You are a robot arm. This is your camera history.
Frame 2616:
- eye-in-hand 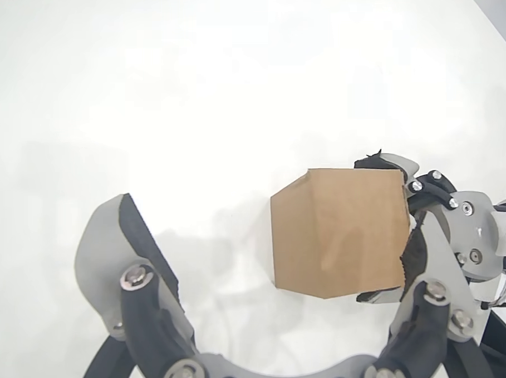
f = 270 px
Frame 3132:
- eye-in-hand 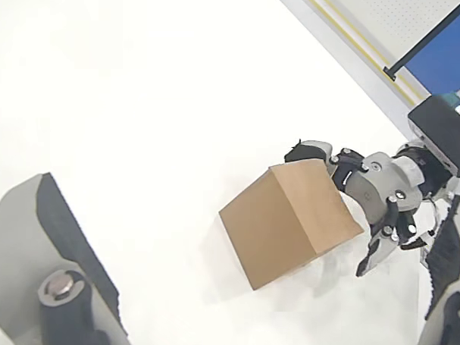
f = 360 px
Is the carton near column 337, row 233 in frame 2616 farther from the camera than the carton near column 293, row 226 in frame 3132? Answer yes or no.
No.
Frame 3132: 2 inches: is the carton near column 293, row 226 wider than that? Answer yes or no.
Yes.
